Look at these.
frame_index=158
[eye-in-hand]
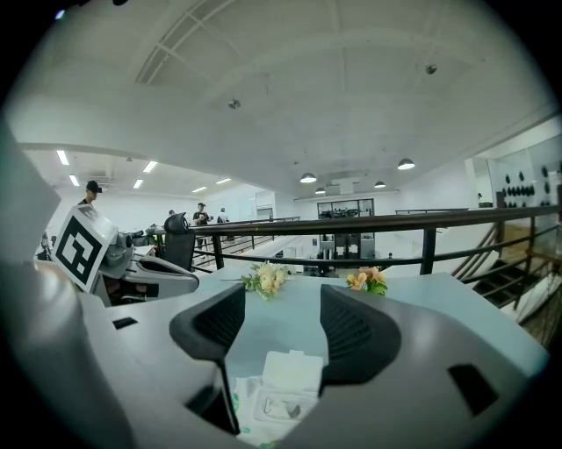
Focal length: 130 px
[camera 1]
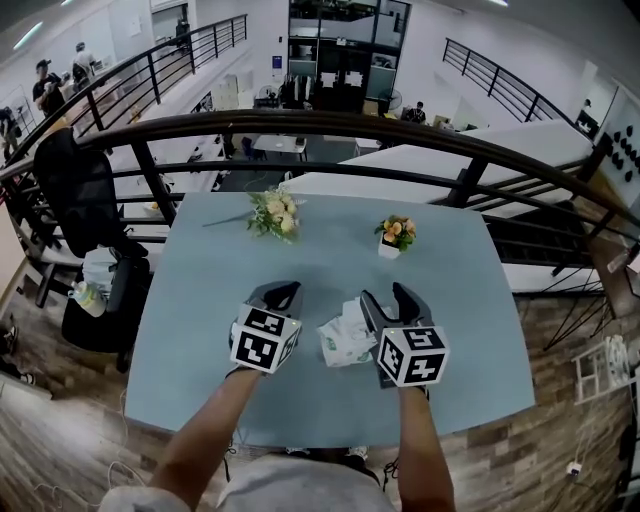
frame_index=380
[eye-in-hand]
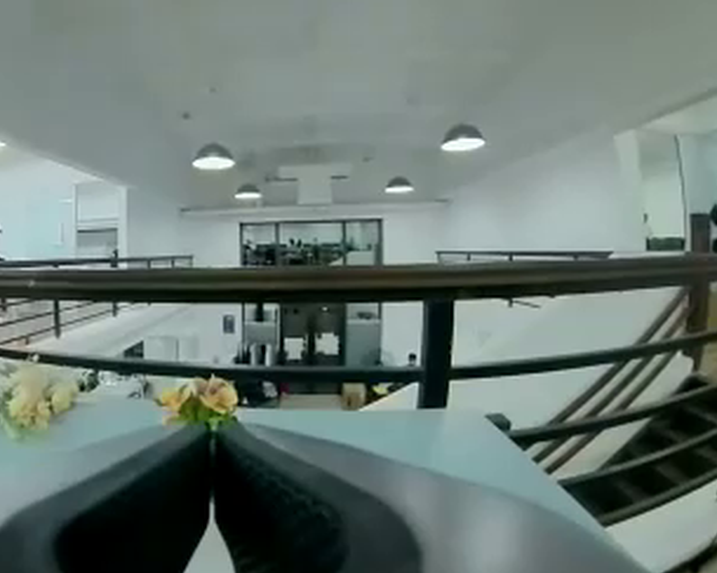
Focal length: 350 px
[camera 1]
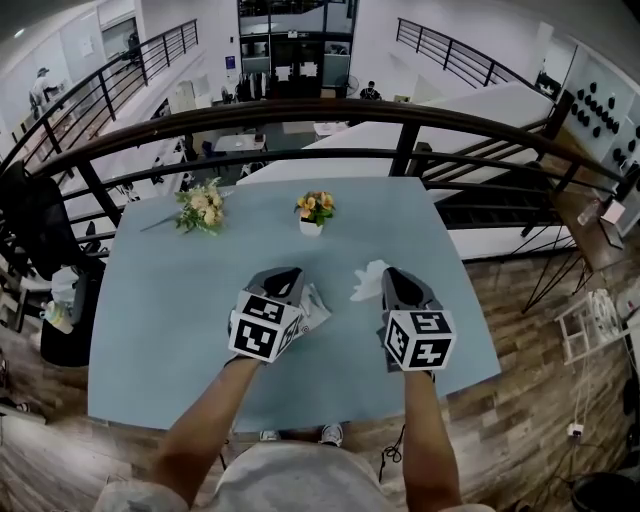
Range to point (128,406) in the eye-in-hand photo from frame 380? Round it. 2 feet
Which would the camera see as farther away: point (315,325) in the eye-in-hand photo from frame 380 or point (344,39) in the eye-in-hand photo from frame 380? point (315,325) in the eye-in-hand photo from frame 380
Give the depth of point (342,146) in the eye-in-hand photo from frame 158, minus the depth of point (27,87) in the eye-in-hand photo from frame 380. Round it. 6 feet
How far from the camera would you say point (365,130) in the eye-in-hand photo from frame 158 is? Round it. 10 feet
